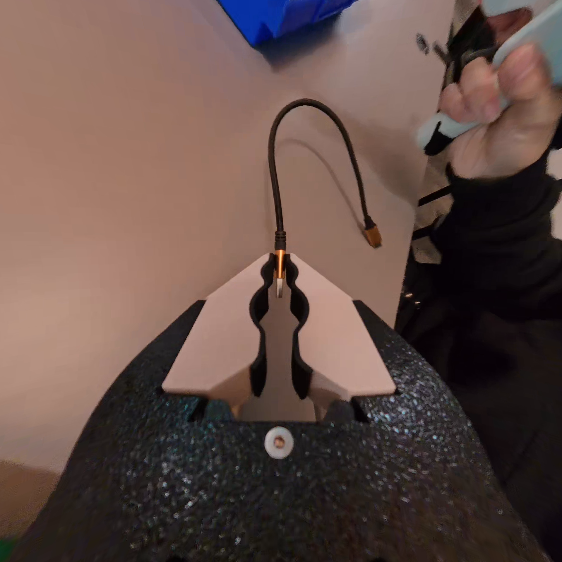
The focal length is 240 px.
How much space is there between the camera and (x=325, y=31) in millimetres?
275

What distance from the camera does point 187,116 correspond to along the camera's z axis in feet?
0.594

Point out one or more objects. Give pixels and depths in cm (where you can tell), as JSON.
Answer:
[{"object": "short black cable", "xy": [275, 170]}, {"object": "worktop", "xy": [121, 182], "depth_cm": 15.3}]

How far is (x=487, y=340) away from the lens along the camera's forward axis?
27.8 centimetres

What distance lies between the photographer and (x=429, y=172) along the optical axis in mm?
1774

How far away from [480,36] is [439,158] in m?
1.351

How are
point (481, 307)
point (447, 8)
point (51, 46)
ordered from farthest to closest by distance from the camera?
point (447, 8)
point (481, 307)
point (51, 46)

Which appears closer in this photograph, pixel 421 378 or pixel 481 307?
pixel 421 378

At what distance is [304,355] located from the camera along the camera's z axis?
2.90 inches

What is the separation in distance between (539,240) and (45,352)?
1.497 ft

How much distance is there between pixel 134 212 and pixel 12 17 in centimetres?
12.8

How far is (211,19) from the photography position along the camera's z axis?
204 mm

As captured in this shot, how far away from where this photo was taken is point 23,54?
139 mm

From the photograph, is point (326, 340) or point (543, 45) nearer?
point (326, 340)

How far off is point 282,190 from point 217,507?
21.0cm

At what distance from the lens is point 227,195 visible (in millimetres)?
187

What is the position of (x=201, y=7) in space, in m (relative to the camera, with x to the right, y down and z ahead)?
(-0.068, -0.233, 0.201)

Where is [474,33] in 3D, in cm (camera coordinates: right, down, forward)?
(60.6, -77.6, 74.0)
